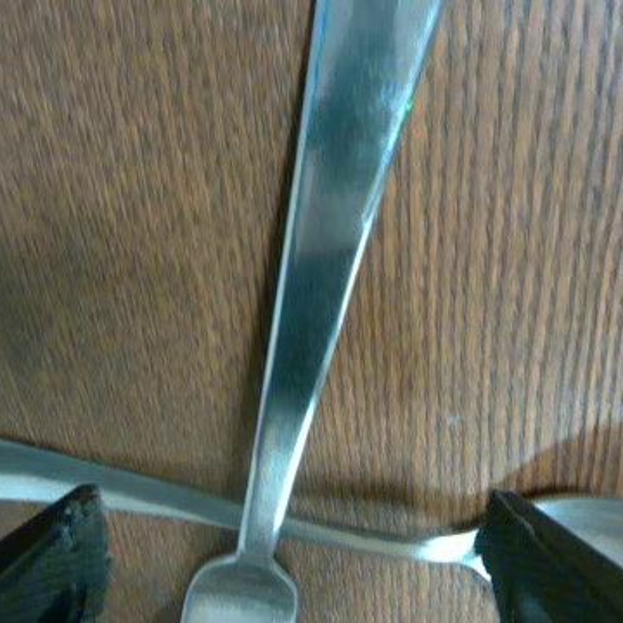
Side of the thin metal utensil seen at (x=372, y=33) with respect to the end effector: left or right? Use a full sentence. To reach the thin metal utensil seen at (x=372, y=33), the hand has to go right.
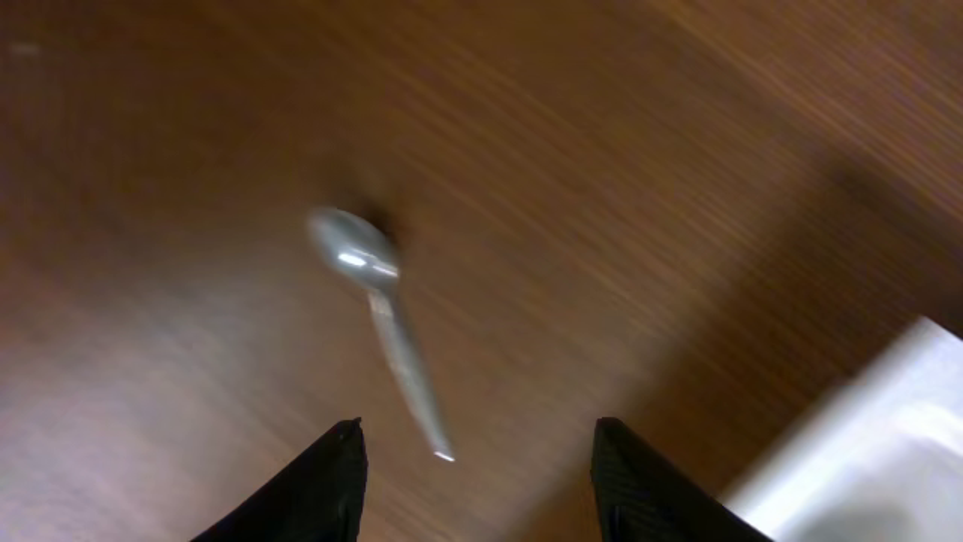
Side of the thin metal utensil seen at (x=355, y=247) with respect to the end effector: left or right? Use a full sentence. To reach the thin metal utensil seen at (x=355, y=247), the hand has to go left.
